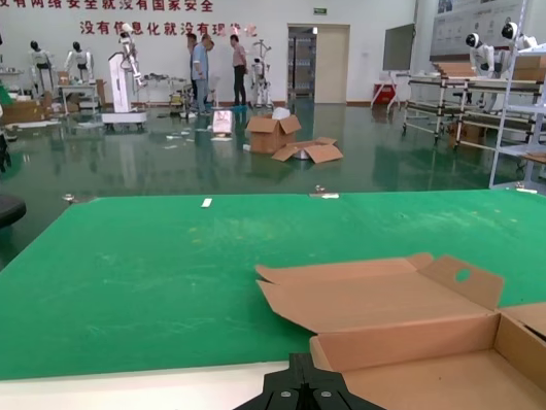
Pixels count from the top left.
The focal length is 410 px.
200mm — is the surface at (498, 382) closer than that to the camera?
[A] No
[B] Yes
A
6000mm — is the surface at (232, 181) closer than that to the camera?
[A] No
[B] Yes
B
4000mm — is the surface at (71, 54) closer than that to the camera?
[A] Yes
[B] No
B
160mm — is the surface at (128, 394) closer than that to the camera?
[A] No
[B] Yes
A
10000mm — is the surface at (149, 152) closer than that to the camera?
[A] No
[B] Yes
B
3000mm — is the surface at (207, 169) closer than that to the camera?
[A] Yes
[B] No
B
